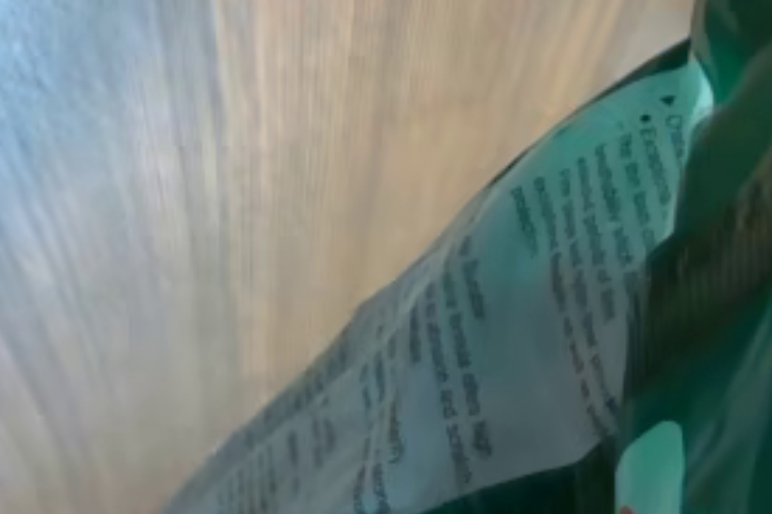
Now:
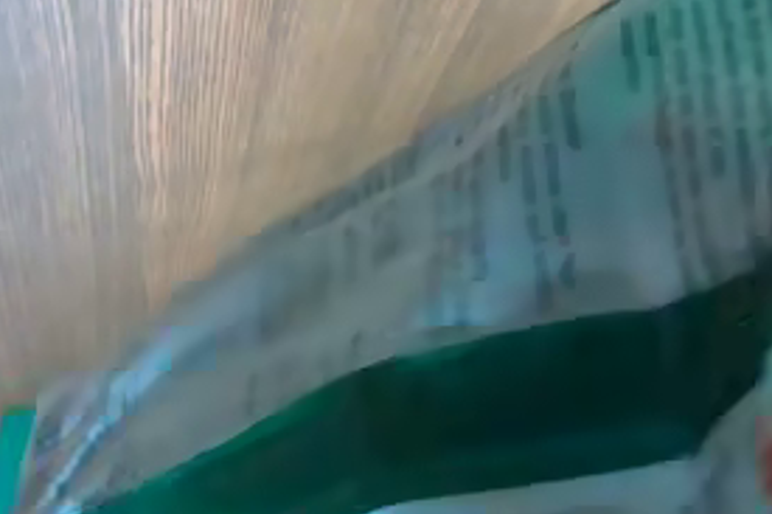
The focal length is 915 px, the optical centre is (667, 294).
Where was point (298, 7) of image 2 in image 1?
[384, 218]
